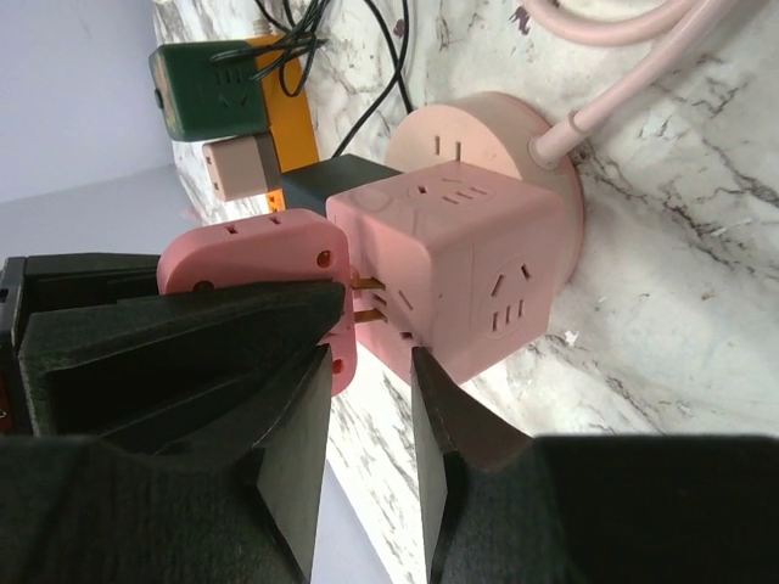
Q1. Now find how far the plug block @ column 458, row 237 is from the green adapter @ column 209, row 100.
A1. Approximately 23.5 centimetres.

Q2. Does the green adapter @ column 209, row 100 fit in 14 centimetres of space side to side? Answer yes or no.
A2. Yes.

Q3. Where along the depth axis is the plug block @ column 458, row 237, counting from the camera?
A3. Approximately 13.8 centimetres.

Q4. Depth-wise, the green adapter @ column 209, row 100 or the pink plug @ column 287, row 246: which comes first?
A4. The pink plug.

